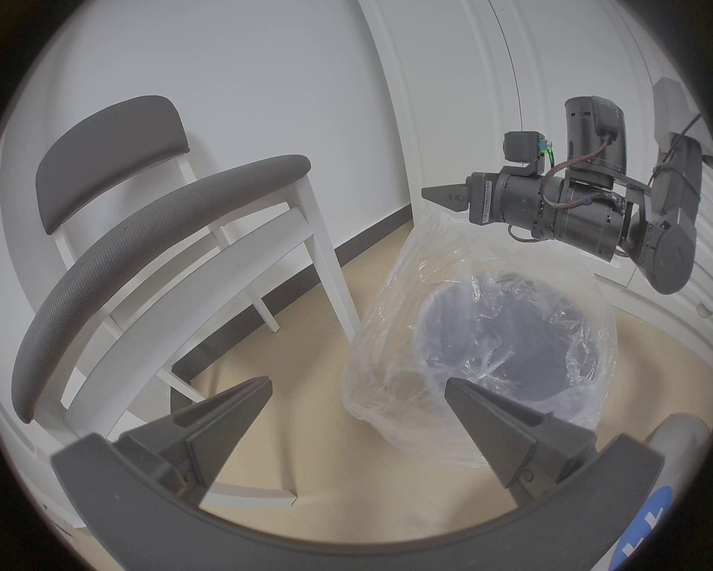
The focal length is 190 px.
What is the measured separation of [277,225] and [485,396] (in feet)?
0.693

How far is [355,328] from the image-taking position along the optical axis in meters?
0.334

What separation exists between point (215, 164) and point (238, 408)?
0.642m

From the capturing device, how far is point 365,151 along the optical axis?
0.735 metres

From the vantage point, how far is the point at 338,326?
577 mm

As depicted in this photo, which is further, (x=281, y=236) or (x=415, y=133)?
(x=415, y=133)

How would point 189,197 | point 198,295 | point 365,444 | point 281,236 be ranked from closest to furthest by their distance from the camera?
point 189,197 < point 198,295 < point 281,236 < point 365,444

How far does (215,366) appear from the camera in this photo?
21.77 inches

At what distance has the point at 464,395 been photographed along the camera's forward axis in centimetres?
7.3

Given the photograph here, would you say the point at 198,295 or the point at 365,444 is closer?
the point at 198,295

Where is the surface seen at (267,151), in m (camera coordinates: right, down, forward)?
(-0.281, -0.426, 0.501)

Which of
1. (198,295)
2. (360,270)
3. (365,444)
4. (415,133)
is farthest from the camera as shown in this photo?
(360,270)

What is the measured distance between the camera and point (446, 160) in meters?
0.510

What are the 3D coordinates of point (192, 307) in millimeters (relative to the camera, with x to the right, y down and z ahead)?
(-128, 17, 123)

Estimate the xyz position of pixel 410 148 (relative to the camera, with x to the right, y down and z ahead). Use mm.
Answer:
(190, -479, 567)

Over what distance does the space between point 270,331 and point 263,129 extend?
2.199 feet

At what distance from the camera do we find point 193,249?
36.2cm

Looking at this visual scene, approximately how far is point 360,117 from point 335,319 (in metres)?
0.829

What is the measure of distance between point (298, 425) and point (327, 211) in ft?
2.304

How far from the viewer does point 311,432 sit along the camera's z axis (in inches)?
13.67

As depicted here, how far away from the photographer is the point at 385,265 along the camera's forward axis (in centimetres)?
77.4

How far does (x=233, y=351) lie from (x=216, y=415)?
0.692m

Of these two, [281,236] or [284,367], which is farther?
[284,367]
